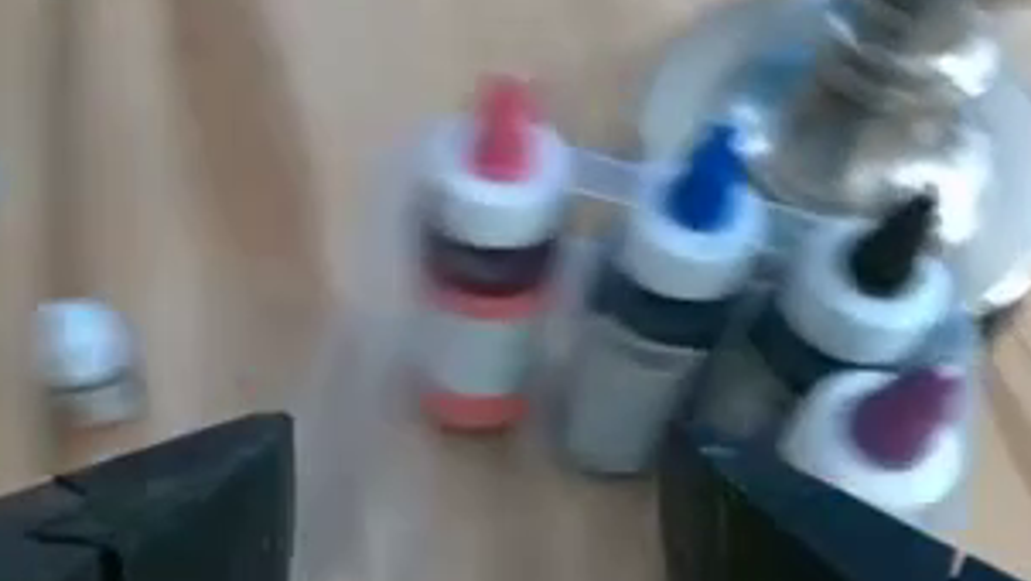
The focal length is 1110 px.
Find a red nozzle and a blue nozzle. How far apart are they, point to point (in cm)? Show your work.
Red nozzle: pixel (506, 104), depth ~ 22.6 cm
Blue nozzle: pixel (701, 196), depth ~ 22.0 cm
Offset across the image ~ 4.3 cm
Depth offset = 22.6 - 22.0 = 0.6 cm
Distance = sqrt(offset across the image**2 + depth offset**2) = sqrt(4.3**2 + 0.6**2) = 4.3 cm
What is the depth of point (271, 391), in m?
0.309
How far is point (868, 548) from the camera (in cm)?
7.6
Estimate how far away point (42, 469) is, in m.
0.296
